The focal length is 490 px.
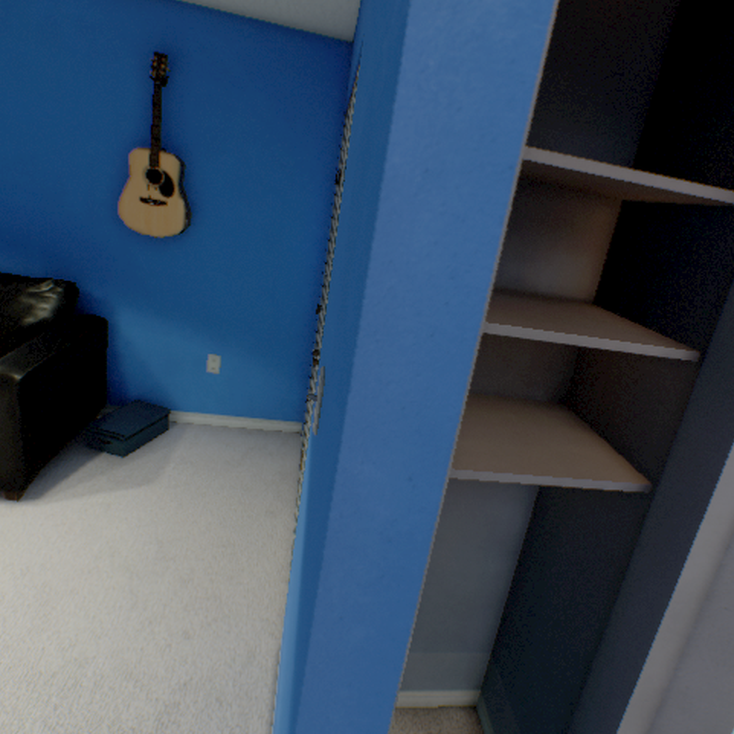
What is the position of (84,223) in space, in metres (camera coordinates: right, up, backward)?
(-1.65, 0.86, -2.97)

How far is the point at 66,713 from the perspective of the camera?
5.47 feet

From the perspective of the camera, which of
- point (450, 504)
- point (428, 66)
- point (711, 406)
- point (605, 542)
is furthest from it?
point (450, 504)

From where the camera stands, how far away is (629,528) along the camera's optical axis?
1.09 meters

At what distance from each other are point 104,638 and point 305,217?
7.55ft

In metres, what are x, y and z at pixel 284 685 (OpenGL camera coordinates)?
(-0.18, -0.70, -1.14)

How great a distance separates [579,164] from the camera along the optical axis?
785 millimetres

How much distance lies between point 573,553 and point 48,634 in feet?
6.09

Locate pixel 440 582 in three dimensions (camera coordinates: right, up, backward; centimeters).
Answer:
(24, -70, -162)

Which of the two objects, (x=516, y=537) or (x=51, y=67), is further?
(x=51, y=67)

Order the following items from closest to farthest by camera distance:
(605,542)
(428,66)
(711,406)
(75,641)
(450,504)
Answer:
(428,66) < (711,406) < (605,542) < (450,504) < (75,641)

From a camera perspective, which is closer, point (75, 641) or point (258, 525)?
point (75, 641)

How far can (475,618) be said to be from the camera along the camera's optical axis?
5.54 ft

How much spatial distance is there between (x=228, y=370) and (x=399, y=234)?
307 centimetres

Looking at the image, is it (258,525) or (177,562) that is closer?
(177,562)

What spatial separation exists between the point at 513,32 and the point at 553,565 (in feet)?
4.53

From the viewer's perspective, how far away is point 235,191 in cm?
296

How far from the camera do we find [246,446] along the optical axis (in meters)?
3.29

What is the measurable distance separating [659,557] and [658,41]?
1.18 metres

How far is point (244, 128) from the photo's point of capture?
112 inches

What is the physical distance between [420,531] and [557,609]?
40.9 inches

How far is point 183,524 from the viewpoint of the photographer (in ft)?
8.31

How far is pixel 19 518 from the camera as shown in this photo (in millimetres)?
2430
